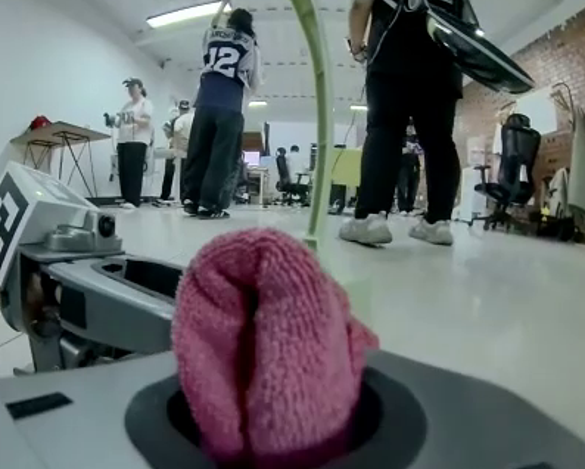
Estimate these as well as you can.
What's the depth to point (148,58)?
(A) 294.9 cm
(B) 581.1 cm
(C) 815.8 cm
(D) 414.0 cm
(A)
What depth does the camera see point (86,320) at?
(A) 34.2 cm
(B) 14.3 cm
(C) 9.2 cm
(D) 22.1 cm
(C)
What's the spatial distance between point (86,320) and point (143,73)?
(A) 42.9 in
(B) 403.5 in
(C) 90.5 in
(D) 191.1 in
(D)
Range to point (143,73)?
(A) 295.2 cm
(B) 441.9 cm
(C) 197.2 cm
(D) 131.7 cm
(A)
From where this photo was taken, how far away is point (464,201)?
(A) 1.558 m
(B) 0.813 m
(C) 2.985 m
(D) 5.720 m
(C)
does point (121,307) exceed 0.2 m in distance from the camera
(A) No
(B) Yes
(A)
